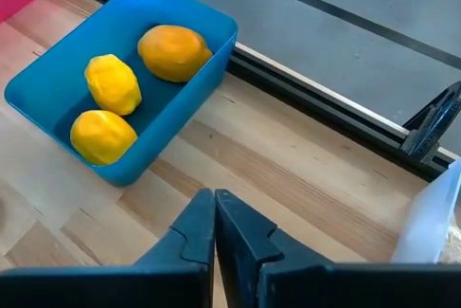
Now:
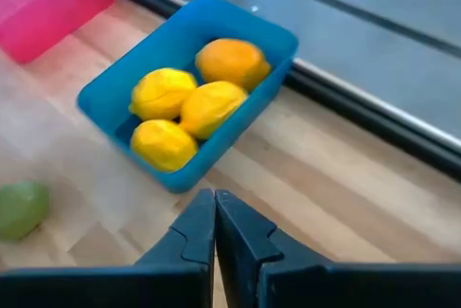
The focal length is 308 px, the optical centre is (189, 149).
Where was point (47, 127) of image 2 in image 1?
out of view
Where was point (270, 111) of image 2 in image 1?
[214, 98]
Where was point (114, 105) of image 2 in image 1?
[49, 96]
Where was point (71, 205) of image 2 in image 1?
[7, 205]
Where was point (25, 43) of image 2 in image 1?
out of view
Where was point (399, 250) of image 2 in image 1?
[337, 228]
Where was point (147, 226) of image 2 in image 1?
[90, 222]
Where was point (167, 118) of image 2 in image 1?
[107, 108]
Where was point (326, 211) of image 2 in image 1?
[269, 195]
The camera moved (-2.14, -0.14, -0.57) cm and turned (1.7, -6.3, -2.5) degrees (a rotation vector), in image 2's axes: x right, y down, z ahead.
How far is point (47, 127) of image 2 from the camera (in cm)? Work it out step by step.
Same point in image 1: out of view, so can't triangulate
Depth by eye ≈ 34.4 cm
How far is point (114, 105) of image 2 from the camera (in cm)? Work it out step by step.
Same point in image 1: (49, 96)
Lens distortion: small
Without the rotation = (49, 96) rotated by (-1.7, 6.3, 2.5) degrees = (91, 102)
Shift in x = 91 − 114 = -23 px
Pixels from centre = 91 − 189 = -98 px
Depth = (focal length × move right − pixels from centre × move ahead) / shift = (308 × (-2.14) − (-98) × (-0.57)) / (-23) = (-659.12 − 55.86) / (-23) = -714.98 / (-23) = 31.1 cm
